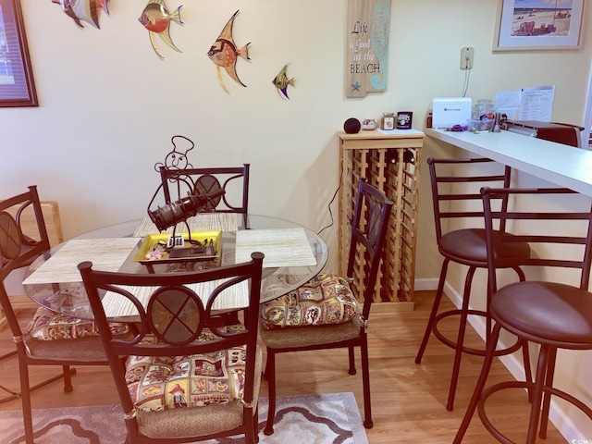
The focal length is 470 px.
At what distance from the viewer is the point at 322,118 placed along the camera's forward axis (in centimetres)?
291

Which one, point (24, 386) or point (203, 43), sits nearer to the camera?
point (24, 386)

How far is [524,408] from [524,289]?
808mm

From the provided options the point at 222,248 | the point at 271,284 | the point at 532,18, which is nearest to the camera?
the point at 271,284

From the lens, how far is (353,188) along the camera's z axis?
118 inches

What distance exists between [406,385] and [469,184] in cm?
125

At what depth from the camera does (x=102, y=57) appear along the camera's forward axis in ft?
8.93

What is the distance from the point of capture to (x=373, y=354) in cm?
252

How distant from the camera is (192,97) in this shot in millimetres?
2818

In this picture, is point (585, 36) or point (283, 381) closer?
point (283, 381)

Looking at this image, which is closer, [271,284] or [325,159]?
[271,284]

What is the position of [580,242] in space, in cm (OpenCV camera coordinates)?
(97, 7, 162)

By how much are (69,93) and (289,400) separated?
2118 mm

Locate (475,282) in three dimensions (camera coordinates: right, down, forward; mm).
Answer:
(1031, 347, 2719)

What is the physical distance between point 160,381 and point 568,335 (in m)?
1.21

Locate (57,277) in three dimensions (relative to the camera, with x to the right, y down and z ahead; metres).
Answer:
(-0.86, 0.20, 1.72)

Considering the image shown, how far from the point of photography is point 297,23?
2738 millimetres

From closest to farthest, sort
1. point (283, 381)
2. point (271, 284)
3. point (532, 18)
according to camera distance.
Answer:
1. point (271, 284)
2. point (283, 381)
3. point (532, 18)

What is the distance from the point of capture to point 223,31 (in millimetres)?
2721

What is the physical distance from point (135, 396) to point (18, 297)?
206 cm

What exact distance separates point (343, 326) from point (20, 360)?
124 centimetres

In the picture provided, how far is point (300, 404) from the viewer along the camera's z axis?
84.7 inches

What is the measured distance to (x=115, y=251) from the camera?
6.35 ft
